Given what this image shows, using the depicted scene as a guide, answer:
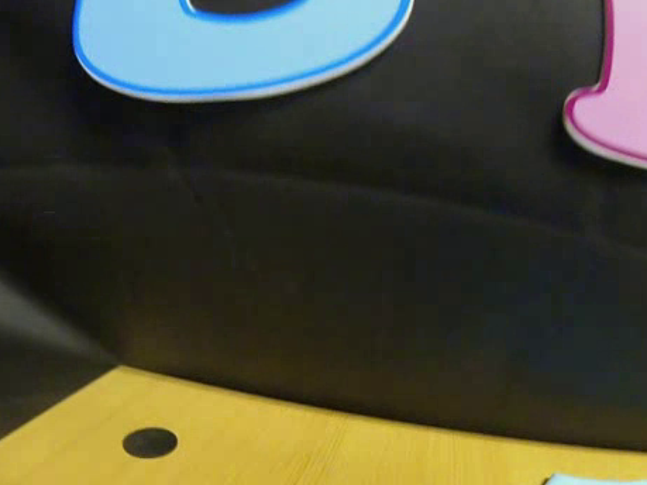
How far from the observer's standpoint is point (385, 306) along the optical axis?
1.217 feet

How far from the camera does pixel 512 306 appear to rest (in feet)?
1.130

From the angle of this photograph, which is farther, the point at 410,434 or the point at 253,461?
the point at 410,434

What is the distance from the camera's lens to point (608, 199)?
0.969 feet

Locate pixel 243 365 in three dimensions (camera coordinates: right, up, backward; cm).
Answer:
(-8.2, -13.9, -43.2)

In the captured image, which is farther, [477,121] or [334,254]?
[334,254]

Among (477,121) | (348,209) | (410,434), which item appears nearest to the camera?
(477,121)

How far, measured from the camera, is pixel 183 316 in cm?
42.2

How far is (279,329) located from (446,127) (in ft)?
0.802

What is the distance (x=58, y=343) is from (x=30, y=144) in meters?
0.266

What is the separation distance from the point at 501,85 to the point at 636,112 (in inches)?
4.22

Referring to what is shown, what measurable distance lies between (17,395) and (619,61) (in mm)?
731

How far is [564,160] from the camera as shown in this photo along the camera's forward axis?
0.296m

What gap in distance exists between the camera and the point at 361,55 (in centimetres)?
30.0

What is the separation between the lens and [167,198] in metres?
0.371

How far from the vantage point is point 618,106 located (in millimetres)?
272

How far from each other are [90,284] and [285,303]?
209mm

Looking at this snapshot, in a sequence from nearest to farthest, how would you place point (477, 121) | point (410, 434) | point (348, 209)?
1. point (477, 121)
2. point (348, 209)
3. point (410, 434)

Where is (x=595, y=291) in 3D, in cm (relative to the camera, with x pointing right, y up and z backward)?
(22.3, -3.3, -32.1)

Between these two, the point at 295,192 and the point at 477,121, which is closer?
the point at 477,121

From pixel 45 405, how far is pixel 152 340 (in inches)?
6.56

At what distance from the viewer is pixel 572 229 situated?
310 mm

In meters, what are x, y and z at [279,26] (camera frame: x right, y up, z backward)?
(-0.031, 0.190, -0.306)
